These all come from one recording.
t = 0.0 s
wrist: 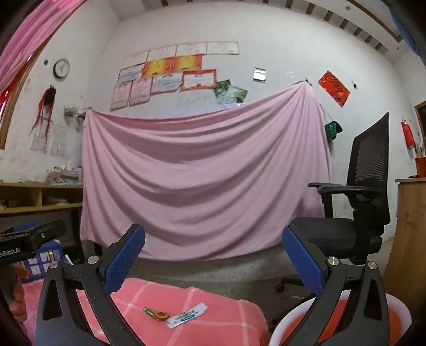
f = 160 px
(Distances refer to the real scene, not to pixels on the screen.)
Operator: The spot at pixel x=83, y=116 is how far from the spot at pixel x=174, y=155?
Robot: 107.0 cm
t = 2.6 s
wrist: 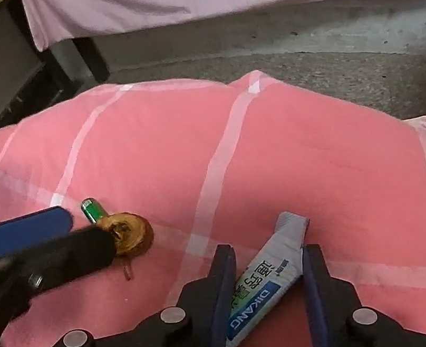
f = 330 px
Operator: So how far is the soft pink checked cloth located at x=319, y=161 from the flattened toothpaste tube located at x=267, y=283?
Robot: 6.0 cm
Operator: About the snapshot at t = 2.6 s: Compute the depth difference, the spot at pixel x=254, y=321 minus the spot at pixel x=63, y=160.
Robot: -9.5 cm
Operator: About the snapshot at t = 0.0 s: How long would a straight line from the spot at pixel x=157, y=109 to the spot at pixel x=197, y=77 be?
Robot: 40.8 cm
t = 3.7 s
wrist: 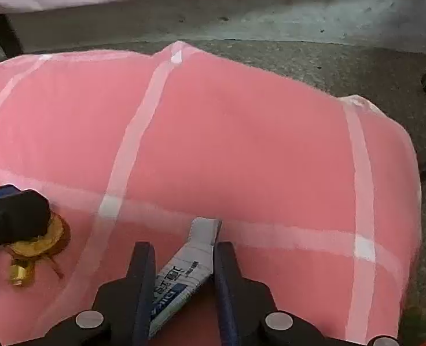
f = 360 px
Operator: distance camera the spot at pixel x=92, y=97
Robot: 18.6 cm
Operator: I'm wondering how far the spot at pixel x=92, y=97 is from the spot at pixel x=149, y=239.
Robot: 9.4 cm
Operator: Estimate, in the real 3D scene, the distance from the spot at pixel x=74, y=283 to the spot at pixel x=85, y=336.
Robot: 6.1 cm
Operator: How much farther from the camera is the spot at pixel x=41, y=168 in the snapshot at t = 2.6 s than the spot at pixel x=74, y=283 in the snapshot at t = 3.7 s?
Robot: 8.2 cm
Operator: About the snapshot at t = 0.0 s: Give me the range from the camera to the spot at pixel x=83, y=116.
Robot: 111.4 cm
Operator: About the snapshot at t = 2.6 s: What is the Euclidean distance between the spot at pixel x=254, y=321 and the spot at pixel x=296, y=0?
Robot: 83.2 cm
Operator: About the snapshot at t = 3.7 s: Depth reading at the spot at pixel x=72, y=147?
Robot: 16.7 cm
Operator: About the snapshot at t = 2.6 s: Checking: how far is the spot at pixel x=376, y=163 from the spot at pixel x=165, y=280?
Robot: 10.7 cm
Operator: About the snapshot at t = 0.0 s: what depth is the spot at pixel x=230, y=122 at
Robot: 101.7 cm
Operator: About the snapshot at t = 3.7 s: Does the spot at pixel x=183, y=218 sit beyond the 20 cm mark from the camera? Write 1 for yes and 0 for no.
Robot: 0
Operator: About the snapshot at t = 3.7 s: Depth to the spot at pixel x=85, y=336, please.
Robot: 7.0 cm
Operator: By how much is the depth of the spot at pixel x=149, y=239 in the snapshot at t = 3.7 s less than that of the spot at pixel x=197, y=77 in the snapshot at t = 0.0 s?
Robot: 97.8 cm
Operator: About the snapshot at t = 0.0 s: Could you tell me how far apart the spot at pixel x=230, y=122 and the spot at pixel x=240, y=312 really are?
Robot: 100.4 cm
